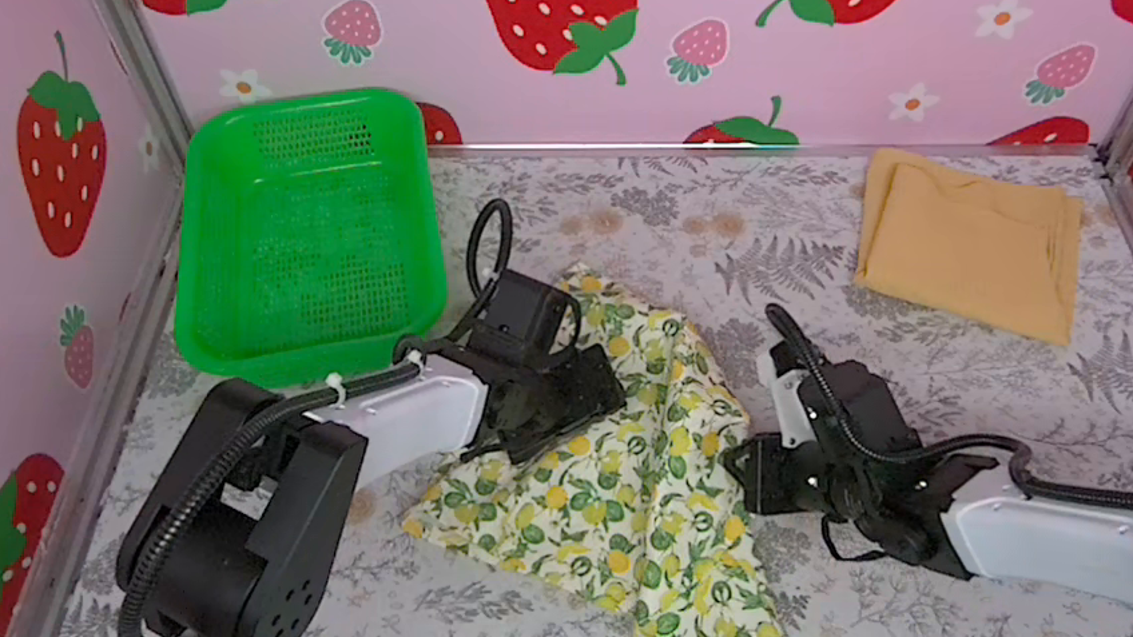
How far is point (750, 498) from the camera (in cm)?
81.3
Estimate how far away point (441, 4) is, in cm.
111.2
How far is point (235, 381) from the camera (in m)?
0.54
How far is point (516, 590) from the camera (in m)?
0.89
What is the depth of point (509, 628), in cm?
86.6
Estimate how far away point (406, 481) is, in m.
0.96
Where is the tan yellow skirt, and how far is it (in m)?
(1006, 254), 1.122 m
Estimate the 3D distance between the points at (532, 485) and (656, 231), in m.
0.37
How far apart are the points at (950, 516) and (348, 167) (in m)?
0.84
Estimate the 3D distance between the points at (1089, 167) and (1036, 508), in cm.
77.3
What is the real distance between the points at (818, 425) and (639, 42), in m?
0.57
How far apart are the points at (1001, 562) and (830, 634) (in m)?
0.28
